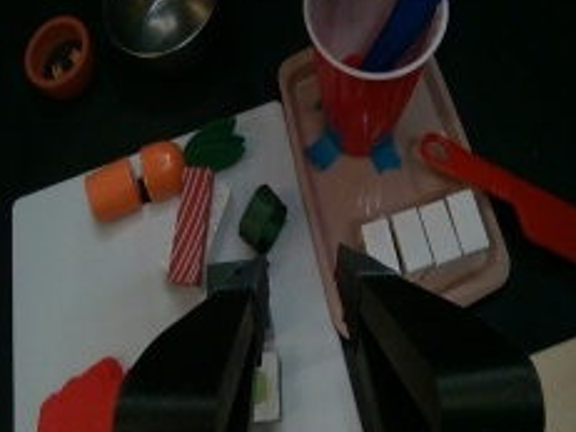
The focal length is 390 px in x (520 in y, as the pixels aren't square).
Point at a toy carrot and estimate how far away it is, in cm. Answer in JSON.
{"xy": [148, 181], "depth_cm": 32.9}
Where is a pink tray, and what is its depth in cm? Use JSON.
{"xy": [437, 280], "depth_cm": 30.7}
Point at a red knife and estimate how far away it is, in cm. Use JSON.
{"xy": [497, 186], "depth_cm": 31.5}
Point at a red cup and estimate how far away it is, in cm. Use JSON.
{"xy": [370, 31], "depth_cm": 32.5}
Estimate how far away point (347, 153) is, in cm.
34.5
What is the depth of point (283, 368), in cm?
30.0
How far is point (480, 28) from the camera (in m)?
0.383
